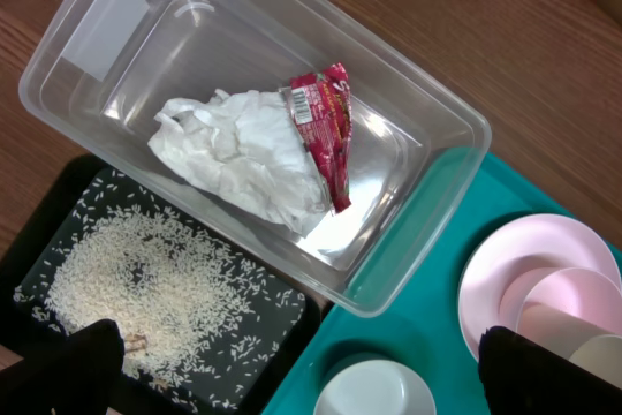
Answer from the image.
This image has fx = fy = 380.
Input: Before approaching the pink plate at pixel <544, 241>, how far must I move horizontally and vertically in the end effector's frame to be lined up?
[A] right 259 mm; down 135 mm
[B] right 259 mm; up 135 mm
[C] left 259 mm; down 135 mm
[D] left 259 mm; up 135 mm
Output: A
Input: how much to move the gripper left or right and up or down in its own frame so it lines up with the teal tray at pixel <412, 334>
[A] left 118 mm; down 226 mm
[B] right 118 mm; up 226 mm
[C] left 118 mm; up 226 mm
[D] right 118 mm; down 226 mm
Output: D
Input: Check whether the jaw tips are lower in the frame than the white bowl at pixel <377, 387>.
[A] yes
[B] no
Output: B
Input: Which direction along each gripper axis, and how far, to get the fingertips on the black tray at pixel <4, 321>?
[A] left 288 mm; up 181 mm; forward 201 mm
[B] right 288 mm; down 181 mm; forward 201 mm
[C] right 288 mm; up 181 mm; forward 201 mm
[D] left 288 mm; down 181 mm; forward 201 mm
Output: D
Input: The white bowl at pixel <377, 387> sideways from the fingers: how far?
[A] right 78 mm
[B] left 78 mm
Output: A
